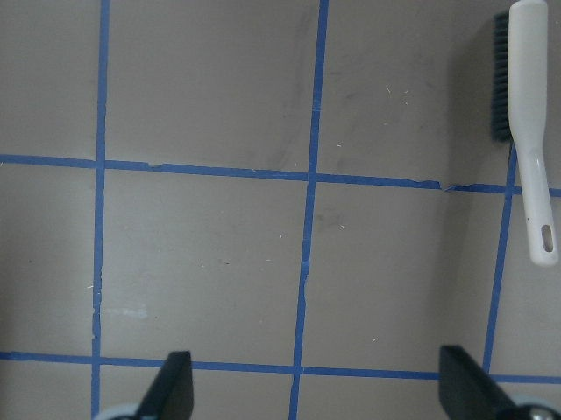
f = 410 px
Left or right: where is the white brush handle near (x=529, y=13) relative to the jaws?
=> right
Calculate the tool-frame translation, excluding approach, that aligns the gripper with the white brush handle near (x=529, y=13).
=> right 23.6 cm, then up 23.1 cm
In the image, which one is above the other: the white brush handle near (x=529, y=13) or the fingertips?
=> the white brush handle near (x=529, y=13)
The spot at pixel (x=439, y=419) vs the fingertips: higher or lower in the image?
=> lower
